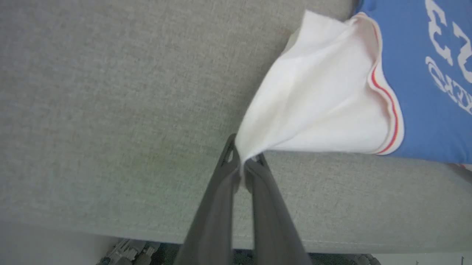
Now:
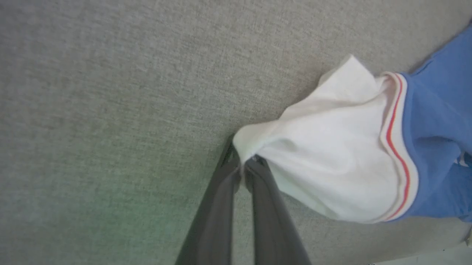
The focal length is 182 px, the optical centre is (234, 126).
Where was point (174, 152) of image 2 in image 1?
[217, 114]
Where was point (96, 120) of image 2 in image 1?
[165, 85]
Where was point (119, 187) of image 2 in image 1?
[176, 138]
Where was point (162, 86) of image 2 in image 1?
[212, 65]
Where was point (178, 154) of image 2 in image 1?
[220, 116]
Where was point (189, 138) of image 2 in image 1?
[228, 104]
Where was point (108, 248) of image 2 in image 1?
[161, 189]
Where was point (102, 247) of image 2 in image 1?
[157, 187]
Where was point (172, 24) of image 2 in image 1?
[220, 22]
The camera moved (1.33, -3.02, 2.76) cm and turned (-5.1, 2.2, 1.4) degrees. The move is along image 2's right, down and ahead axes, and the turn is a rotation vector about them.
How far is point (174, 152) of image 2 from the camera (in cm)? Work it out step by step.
Same point in image 1: (217, 114)
Lens distortion: small
Corrected for the turn = (217, 114) rotated by (5.1, -2.2, -1.4) degrees = (209, 98)
Shift in y = 98 - 152 = -54 px
Pixels from centre = 98 - 126 = -28 px
Depth = (focal length × move down - pixels from centre × move ahead) / shift = (182 × (-3.02) - (-28) × 2.76) / (-54) = (-549.64 - (-77.28)) / (-54) = -472.36 / (-54) = 8.7 cm
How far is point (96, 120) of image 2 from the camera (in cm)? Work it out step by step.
Same point in image 1: (165, 85)
Lens distortion: small
Corrected for the turn = (165, 85) rotated by (5.1, -2.2, -1.4) degrees = (154, 69)
Shift in x = 154 - 96 = 58 px
Pixels from centre = 154 - 234 = -80 px
Depth = (focal length × move right - pixels from centre × move ahead) / shift = (182 × 1.33 - (-80) × 2.76) / 58 = (242.06 - (-220.8)) / 58 = 462.86 / 58 = 8.0 cm
